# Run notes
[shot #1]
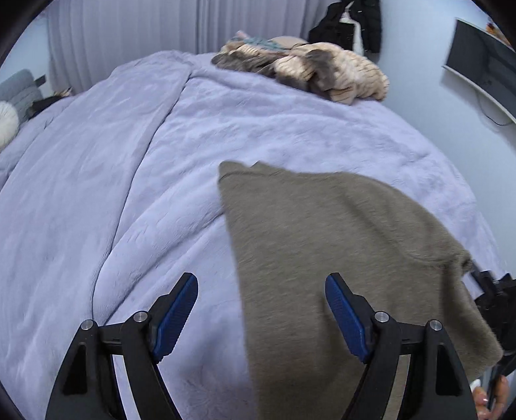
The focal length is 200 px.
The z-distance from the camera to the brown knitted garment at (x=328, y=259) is eighteen centimetres.
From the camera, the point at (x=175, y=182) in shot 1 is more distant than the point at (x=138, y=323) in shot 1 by nineteen centimetres.
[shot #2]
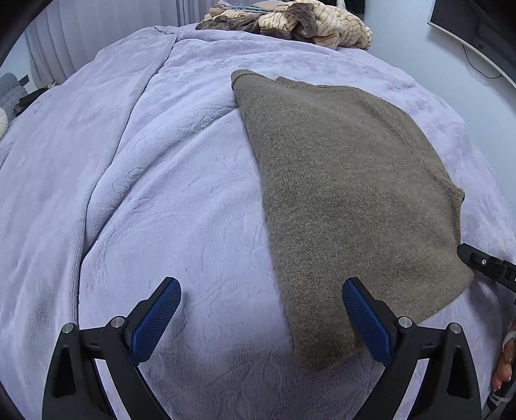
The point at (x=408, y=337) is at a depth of five centimetres.
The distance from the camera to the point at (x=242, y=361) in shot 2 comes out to ten centimetres.
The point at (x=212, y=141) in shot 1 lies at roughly thirty centimetres from the camera.
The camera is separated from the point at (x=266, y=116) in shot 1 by thirty-six centimetres.
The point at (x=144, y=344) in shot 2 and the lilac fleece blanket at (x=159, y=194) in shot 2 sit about thirteen centimetres from each other.
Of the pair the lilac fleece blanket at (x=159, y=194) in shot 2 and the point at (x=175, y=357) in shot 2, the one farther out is the lilac fleece blanket at (x=159, y=194) in shot 2.
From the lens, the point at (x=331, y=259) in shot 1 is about eighteen centimetres away.
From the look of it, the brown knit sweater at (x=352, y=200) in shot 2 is thirteen centimetres from the camera.
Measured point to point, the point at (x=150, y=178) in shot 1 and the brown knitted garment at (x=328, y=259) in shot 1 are twenty-five centimetres apart.
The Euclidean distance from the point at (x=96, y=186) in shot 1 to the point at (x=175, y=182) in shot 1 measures fourteen centimetres.
